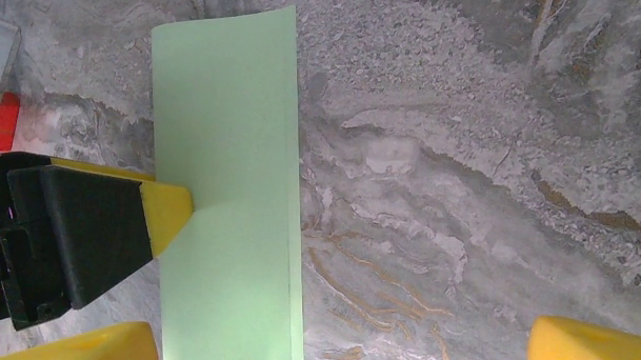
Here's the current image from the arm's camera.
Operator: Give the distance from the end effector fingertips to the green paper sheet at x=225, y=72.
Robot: 17.8 centimeters
